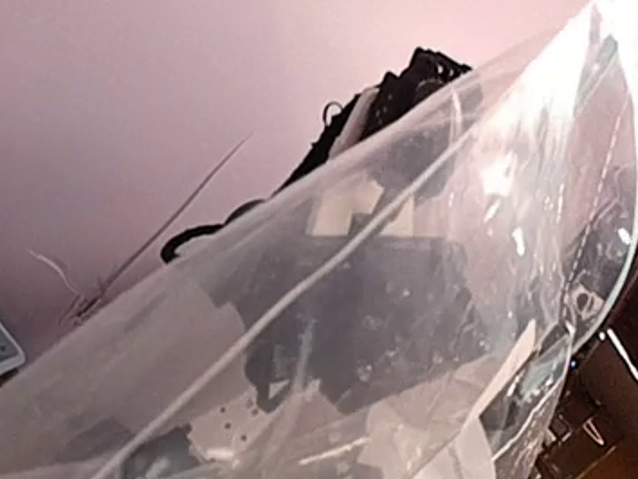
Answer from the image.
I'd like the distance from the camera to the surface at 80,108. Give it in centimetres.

69.6 cm

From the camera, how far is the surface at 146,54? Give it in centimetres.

69.7 cm

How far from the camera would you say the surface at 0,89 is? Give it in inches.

26.6 in

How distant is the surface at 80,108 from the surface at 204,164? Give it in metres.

0.167 m

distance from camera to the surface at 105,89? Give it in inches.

27.4 in

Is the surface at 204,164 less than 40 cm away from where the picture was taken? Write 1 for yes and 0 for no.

0

